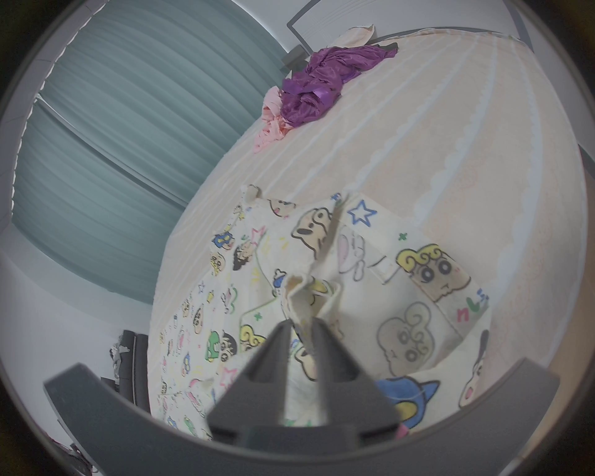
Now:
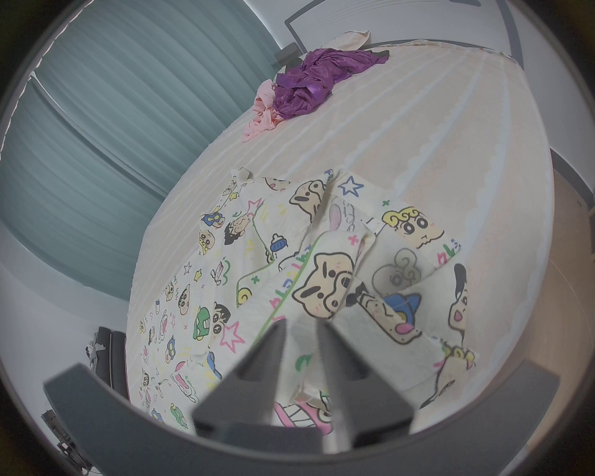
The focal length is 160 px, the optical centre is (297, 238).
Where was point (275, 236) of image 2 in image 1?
[278, 271]
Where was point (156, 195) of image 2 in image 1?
[176, 205]
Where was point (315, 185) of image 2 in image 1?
[320, 214]
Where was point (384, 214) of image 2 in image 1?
[398, 254]
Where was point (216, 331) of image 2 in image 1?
[223, 359]
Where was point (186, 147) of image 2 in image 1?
[202, 158]
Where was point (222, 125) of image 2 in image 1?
[236, 134]
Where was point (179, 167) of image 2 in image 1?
[197, 177]
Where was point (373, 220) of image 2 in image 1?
[386, 260]
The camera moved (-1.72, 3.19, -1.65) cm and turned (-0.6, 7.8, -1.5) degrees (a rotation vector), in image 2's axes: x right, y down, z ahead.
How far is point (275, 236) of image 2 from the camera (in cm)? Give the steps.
In image 1: (278, 271)
Lens distortion: small
Corrected for the turn = (278, 271) rotated by (0.6, -7.8, 1.5) degrees = (255, 269)
Parallax in y = 269 - 236 = 33 px
Pixels from centre = 269 - 238 = 31 px
Depth = (focal length * move down - pixels from centre * move ahead) / parallax = (160 * 3.19 - 31 * (-1.65)) / 33 = (510.4 - (-51.15)) / 33 = 561.55 / 33 = 17.0 cm
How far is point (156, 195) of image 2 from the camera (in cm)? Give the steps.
In image 1: (176, 205)
Lens distortion: too large to triangulate
Depth by eye ~ 116.9 cm
